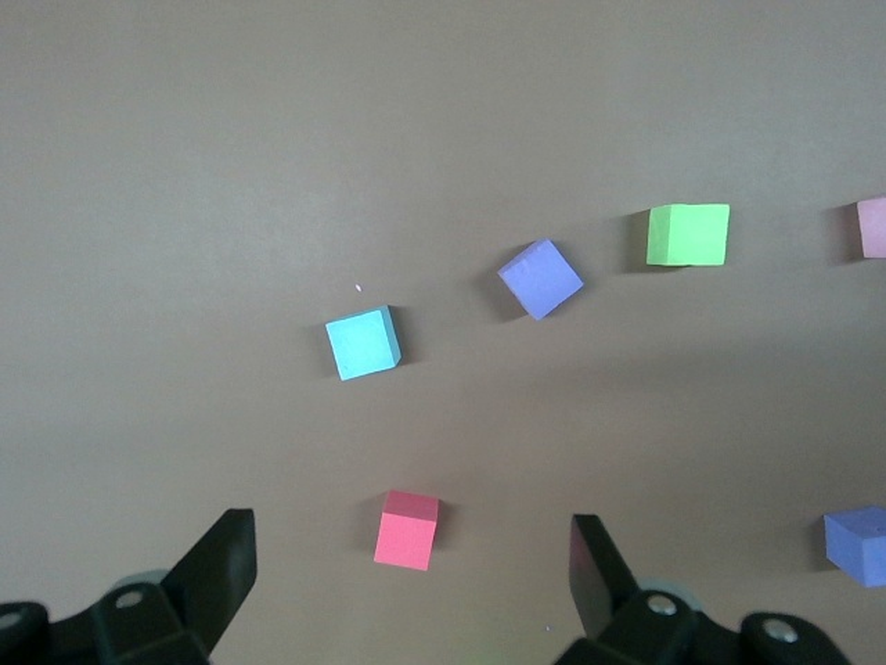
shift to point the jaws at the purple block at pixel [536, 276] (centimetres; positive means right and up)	[10.0, 9.1]
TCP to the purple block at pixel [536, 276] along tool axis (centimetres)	38.9
